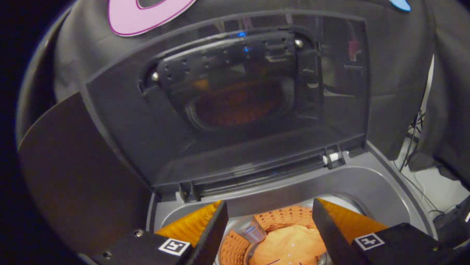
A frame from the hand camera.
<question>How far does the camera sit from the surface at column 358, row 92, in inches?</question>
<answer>7.6</answer>
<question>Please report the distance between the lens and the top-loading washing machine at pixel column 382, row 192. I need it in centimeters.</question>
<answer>16.2</answer>
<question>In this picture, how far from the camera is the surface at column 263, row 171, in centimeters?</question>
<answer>25.8</answer>
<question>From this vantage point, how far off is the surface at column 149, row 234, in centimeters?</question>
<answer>7.4</answer>
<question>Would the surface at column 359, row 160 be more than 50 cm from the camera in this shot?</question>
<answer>No.</answer>
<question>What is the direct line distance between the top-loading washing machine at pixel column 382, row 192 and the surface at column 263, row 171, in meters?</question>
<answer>0.190</answer>
